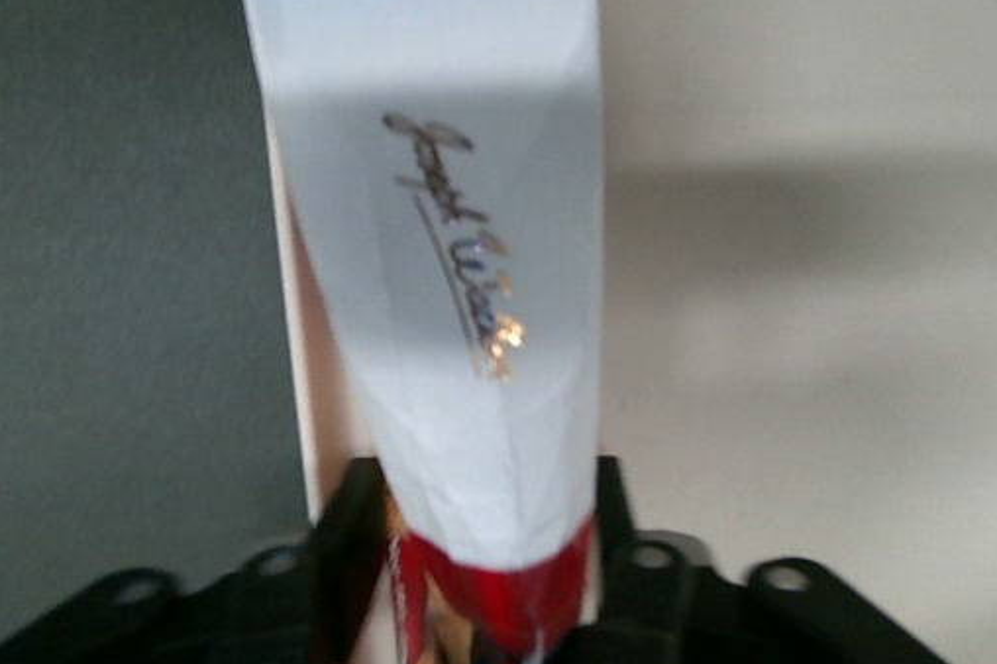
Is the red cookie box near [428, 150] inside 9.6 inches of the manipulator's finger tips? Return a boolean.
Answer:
true
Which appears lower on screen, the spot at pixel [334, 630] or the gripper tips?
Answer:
the spot at pixel [334, 630]
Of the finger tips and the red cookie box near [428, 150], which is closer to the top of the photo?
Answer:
the red cookie box near [428, 150]
